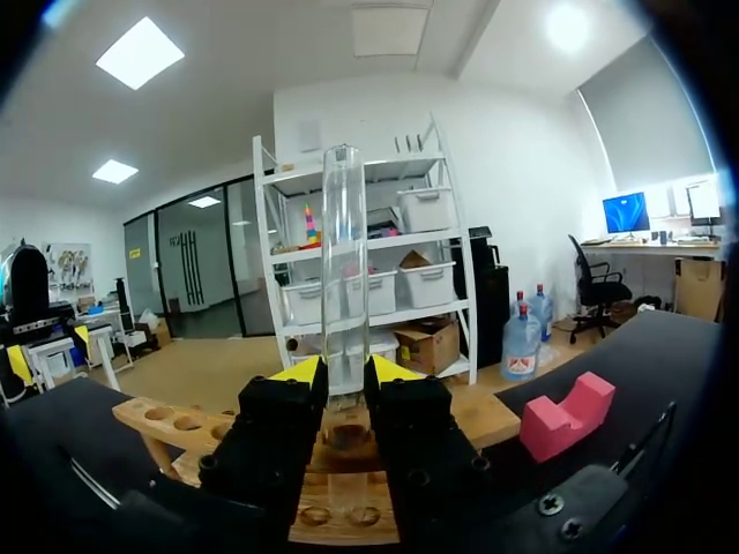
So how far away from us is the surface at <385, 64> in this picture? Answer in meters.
About 1.53 metres.

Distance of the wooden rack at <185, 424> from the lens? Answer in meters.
About 0.10 metres.

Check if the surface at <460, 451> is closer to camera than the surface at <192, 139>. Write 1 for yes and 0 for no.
1

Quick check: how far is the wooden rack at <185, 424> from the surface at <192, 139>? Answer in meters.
About 3.34 metres.

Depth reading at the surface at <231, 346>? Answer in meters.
About 2.77 metres.

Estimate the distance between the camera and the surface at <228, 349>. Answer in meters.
About 2.67 metres.

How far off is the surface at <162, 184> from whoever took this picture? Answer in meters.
About 3.04 metres.

